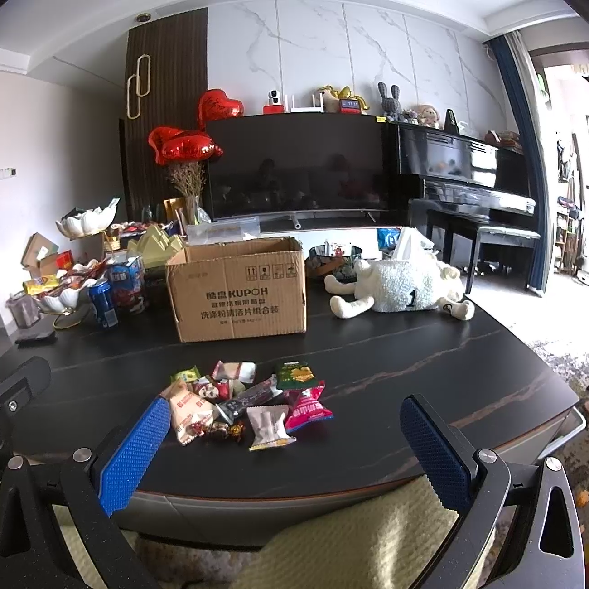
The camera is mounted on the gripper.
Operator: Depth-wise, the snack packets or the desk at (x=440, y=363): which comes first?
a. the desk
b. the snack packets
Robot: b
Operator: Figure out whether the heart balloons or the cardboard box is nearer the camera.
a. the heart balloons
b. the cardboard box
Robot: b
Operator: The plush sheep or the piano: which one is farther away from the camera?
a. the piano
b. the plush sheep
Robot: a
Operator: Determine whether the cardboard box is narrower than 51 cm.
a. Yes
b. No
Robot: a
